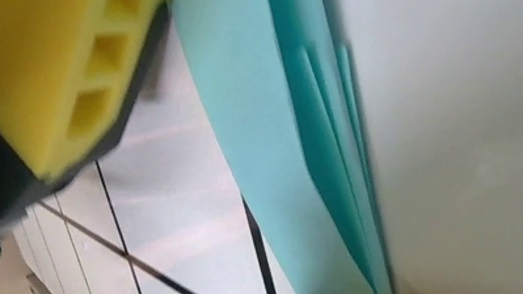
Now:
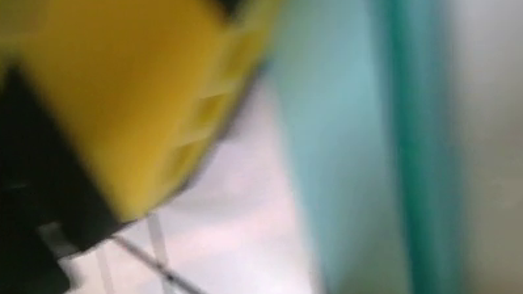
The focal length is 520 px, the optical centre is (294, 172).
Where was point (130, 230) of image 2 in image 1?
[104, 226]
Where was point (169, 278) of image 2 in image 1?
[144, 270]
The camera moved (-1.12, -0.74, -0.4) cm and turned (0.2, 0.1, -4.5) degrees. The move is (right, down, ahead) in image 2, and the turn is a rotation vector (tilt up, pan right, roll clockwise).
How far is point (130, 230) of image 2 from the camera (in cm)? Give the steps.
Match in image 1: (104, 226)
Lens distortion: small
With the camera's turn undone = (104, 226) rotated by (-0.2, -0.1, 4.5) degrees = (99, 213)
Shift in x = 99 - 130 = -31 px
Pixels from centre = 99 - 294 = -195 px
Depth = (focal length * move right - pixels from centre * move ahead) / shift = (520 * (-1.12) - (-195) * (-0.4)) / (-31) = (-582.4 - 78) / (-31) = -660.4 / (-31) = 21.3 cm
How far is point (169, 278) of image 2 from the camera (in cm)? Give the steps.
Match in image 1: (144, 270)
Lens distortion: small
With the camera's turn undone = (144, 270) rotated by (-0.2, -0.1, 4.5) degrees = (136, 260)
Shift in x = 136 - 169 = -33 px
Pixels from centre = 136 - 294 = -158 px
Depth = (focal length * move right - pixels from centre * move ahead) / shift = (520 * (-1.12) - (-158) * (-0.4)) / (-33) = (-582.4 - 63.2) / (-33) = -645.6 / (-33) = 19.6 cm
